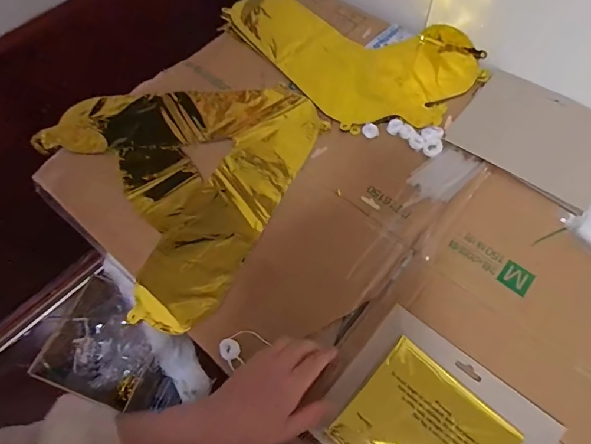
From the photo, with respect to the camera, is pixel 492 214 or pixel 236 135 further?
pixel 236 135

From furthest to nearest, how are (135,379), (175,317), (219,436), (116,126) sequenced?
(135,379)
(116,126)
(175,317)
(219,436)

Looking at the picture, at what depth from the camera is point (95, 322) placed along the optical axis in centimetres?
101.1

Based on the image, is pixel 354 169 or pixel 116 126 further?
pixel 116 126

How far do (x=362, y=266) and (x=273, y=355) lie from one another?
155mm

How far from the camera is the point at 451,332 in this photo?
1.479ft

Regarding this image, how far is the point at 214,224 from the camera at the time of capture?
20.72 inches

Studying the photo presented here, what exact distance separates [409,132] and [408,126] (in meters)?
0.010

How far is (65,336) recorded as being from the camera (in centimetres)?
96.9

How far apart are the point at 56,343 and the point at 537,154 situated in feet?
3.440

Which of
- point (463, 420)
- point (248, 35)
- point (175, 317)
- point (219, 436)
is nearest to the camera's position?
point (219, 436)

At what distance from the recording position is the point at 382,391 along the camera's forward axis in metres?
0.421

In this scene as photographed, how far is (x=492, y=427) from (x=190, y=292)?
344 millimetres

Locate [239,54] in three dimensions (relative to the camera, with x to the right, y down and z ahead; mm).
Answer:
(-94, -283, 687)

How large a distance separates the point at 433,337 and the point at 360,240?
13.8 centimetres

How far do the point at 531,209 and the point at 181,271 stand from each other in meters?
0.438

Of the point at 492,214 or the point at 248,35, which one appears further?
the point at 248,35

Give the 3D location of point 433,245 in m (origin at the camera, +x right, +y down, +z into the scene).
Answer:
(0.168, 0.028, 0.495)

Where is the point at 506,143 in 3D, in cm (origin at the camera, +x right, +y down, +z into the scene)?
(29.3, -10.9, 56.6)

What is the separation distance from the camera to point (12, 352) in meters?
1.343

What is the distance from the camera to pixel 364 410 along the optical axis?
16.29 inches

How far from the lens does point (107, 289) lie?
1014 mm

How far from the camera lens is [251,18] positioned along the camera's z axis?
728 mm
